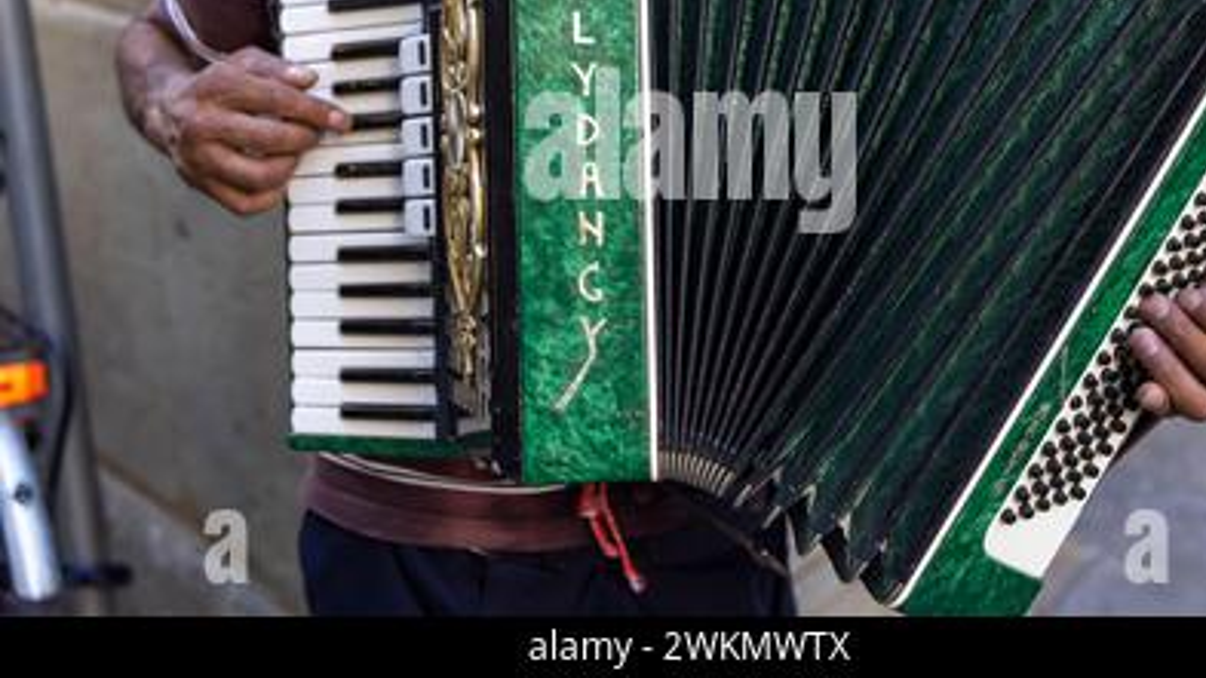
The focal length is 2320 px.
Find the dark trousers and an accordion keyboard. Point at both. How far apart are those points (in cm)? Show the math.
Dark trousers: pixel (538, 581), depth ≈ 160.9 cm
Accordion keyboard: pixel (369, 161), depth ≈ 149.6 cm
Offset across the image ≈ 30.7 cm
Depth offset = 160.9 - 149.6 = 11.3 cm
Distance = sqrt(offset across the image^2 + depth offset^2) = sqrt(30.7^2 + 11.3^2) = 32.7 cm
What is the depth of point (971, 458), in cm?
145.2
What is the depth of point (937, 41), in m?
1.441
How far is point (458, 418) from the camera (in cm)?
148.1
